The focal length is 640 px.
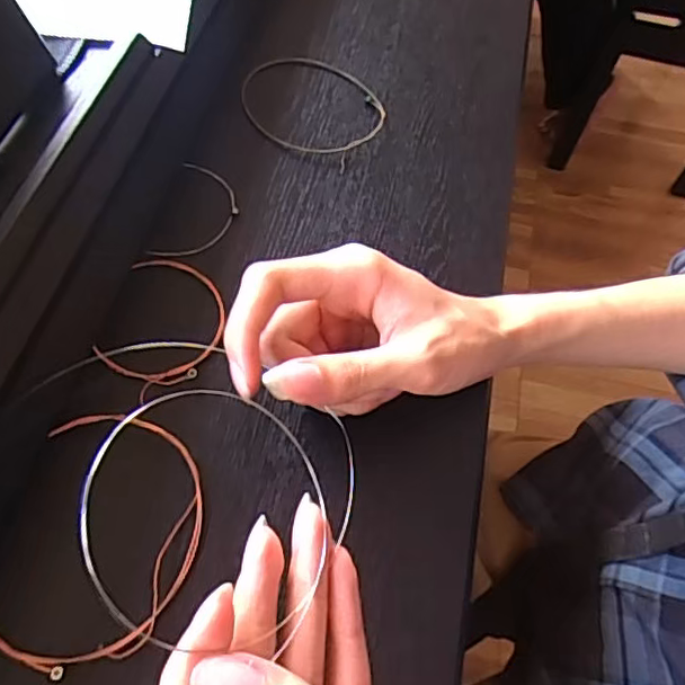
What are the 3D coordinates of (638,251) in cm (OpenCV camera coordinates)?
(61.5, -19.0, 130.9)

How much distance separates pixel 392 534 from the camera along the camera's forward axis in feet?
0.968

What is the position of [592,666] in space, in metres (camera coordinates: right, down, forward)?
(0.147, 0.188, 0.393)

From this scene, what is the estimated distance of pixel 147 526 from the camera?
27.6 centimetres

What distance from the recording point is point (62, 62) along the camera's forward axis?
30.9 cm

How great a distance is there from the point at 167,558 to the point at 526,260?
1.111 m

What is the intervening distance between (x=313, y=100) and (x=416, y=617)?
299 mm

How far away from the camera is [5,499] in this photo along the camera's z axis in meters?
0.268

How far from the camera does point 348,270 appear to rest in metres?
0.259

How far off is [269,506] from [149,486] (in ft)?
0.173

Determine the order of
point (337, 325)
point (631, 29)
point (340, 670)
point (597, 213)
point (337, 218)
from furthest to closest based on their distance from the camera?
point (597, 213) > point (631, 29) > point (337, 218) > point (337, 325) > point (340, 670)

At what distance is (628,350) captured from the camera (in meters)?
0.339

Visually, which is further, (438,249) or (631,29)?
(631,29)

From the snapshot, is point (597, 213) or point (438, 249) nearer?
point (438, 249)

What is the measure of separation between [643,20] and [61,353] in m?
1.124

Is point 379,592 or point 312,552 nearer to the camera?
point 312,552

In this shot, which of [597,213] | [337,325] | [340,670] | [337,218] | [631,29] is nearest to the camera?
[340,670]

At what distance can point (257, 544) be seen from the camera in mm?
204

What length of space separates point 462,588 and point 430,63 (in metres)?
0.341

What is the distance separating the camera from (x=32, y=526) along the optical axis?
27.1cm

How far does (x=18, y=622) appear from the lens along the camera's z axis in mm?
255

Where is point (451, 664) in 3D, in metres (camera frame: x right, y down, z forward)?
(0.046, 0.133, 0.282)

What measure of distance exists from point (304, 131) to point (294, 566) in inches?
10.63
